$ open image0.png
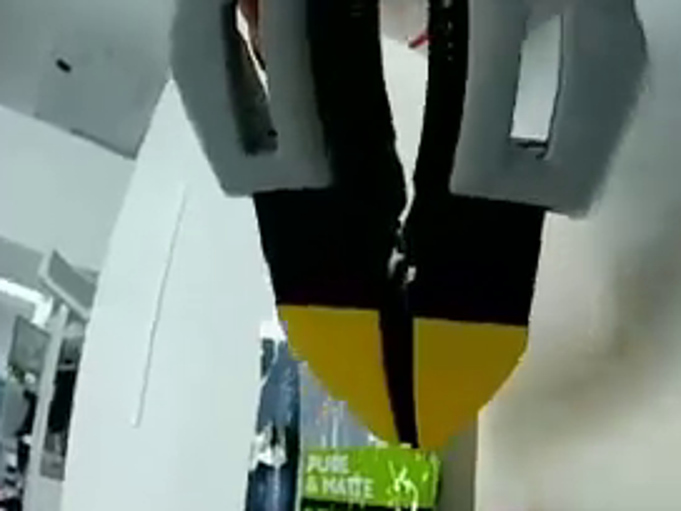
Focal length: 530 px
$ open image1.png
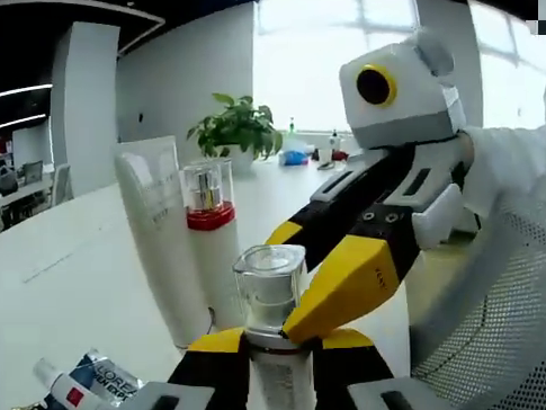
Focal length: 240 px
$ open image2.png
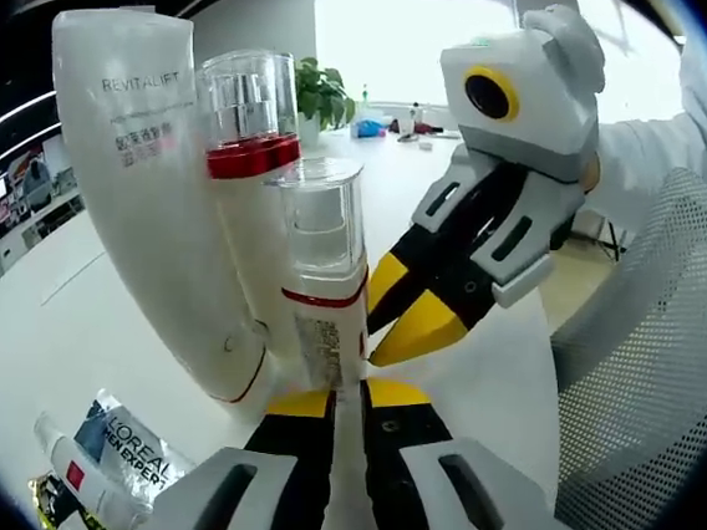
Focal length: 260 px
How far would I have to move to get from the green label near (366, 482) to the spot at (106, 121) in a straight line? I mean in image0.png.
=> 3.912 m
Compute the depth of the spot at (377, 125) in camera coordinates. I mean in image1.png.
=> 0.138 m
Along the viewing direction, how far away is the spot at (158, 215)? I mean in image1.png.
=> 0.126 m
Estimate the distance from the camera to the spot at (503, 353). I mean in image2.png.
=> 0.158 m
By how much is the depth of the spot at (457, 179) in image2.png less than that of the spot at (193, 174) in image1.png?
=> 0.026 m
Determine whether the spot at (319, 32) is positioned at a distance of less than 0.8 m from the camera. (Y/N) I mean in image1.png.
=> N
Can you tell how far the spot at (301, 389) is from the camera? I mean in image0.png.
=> 0.187 m
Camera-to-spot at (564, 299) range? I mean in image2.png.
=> 1.391 m
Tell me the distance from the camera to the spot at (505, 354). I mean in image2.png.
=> 0.157 m
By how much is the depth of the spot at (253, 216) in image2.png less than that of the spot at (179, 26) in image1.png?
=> 2.333 m
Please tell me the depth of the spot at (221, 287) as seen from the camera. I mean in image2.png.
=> 0.087 m
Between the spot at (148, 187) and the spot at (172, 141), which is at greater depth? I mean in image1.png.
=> the spot at (172, 141)
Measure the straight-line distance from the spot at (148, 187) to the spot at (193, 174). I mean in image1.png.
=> 0.045 m
